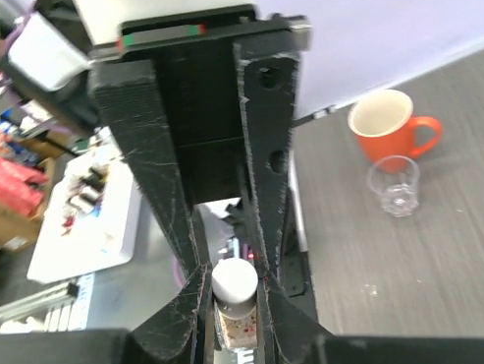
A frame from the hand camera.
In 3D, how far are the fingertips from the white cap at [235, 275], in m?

about 0.025 m

